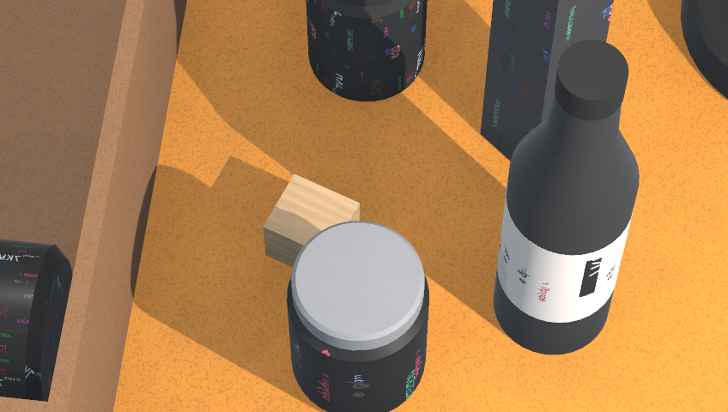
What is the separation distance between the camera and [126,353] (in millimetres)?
1100

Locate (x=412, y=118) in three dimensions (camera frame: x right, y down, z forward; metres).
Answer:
(0.026, -0.047, 1.164)

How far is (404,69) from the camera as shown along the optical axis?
1147 mm

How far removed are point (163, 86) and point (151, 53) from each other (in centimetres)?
5.3

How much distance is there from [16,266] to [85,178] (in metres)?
0.125

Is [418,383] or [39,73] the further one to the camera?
[39,73]

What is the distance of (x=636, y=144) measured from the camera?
1157 mm

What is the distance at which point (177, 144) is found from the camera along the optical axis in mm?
1157

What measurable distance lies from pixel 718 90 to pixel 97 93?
337 mm

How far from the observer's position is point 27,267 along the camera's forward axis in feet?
3.372

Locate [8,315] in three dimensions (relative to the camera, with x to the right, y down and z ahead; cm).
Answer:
(-16.8, 5.2, 101.5)

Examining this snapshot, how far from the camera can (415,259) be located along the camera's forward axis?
101.6 centimetres

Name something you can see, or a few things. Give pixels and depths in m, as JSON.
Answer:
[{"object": "bottle", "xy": [567, 209], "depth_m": 0.968}]

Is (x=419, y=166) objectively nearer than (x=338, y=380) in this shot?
No

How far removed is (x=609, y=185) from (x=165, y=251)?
0.271 m

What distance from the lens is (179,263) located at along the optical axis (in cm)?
112.4

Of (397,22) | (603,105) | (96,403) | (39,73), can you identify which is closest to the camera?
(603,105)

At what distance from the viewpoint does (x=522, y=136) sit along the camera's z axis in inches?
44.05
